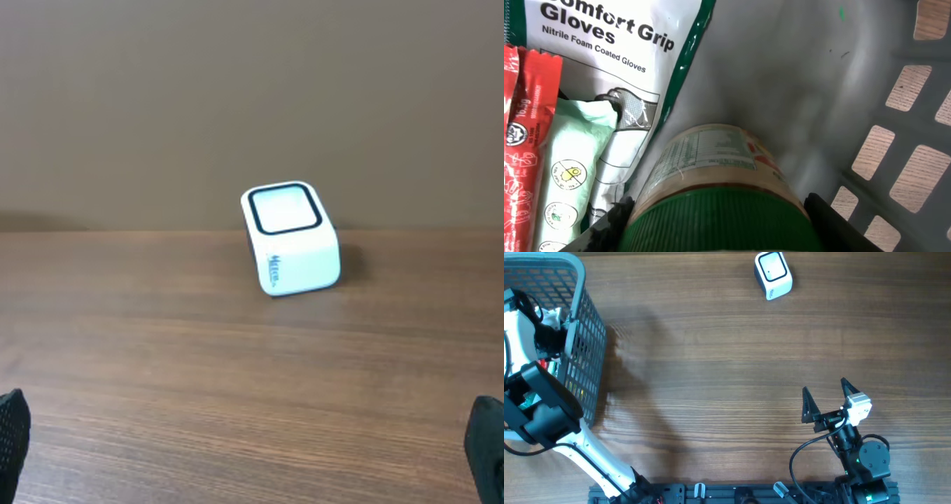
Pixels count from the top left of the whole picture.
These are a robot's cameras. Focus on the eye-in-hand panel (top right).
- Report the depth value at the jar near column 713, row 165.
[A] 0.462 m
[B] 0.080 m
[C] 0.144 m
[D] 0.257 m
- B
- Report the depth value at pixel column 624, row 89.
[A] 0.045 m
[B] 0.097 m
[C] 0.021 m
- B
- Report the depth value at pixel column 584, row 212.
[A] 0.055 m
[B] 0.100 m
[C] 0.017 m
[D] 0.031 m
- B
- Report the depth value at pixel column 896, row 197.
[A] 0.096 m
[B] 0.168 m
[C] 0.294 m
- A
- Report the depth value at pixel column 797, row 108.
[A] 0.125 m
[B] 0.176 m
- A
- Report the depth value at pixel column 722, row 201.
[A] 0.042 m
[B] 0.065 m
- B
